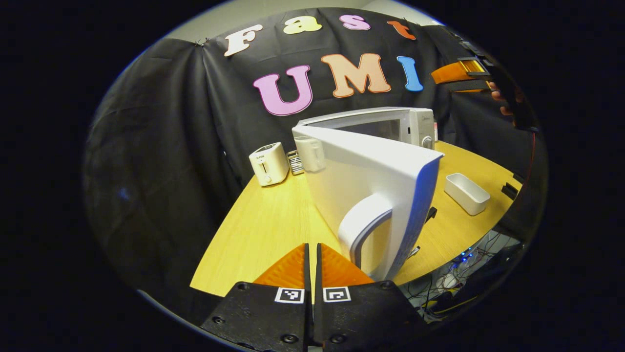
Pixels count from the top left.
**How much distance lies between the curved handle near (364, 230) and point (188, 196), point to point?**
approx. 25.2 inches

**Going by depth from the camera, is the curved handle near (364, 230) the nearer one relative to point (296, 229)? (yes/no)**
yes

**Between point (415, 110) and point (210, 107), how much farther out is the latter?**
approx. 13.3 inches

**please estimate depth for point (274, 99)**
approx. 27.8 inches

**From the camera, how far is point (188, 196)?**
approx. 18.5 inches

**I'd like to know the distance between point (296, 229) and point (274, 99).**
approx. 28.4 inches

